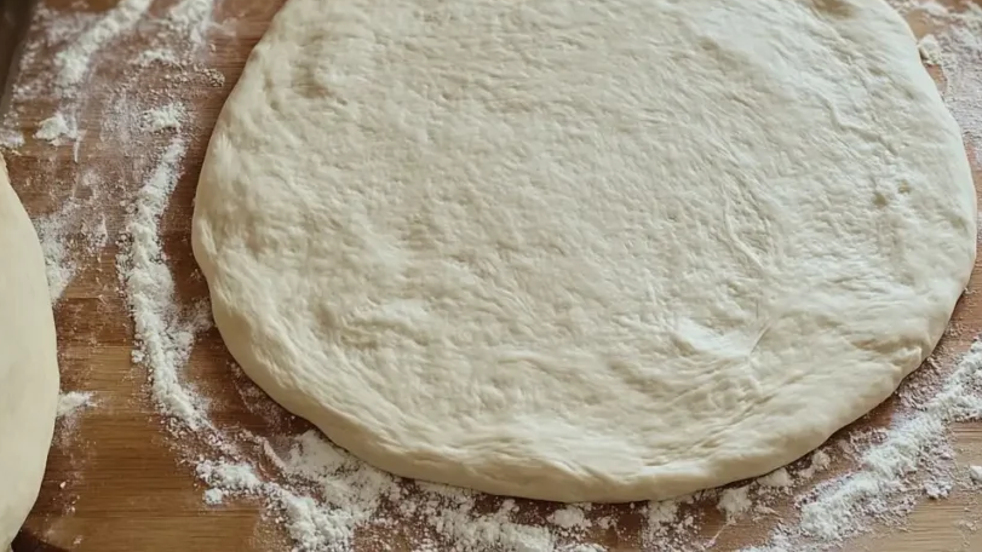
the pizza dough at (584, 201) observed depth (inches)	24.4
